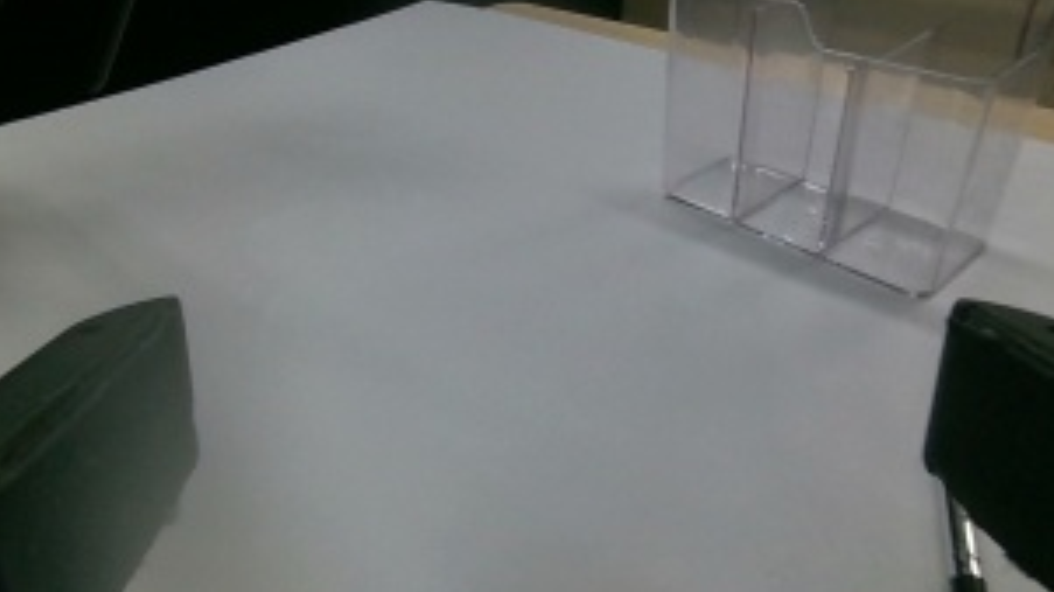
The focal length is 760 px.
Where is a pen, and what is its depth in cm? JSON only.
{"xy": [968, 579], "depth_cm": 18.4}
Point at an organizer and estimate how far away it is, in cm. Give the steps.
Location: (852, 71)
Endpoints: (671, 103), (1015, 146)
Span in the image = √((1015 − 671)² + (146 − 103)²) = 347 px
Physical span ≈ 12.8 cm
Depth = focal length × physical span / span in the image = 760 × 12.8 / 347 = 28.0 cm
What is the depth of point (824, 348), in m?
0.265
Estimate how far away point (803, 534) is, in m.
0.203
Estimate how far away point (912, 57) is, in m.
0.288
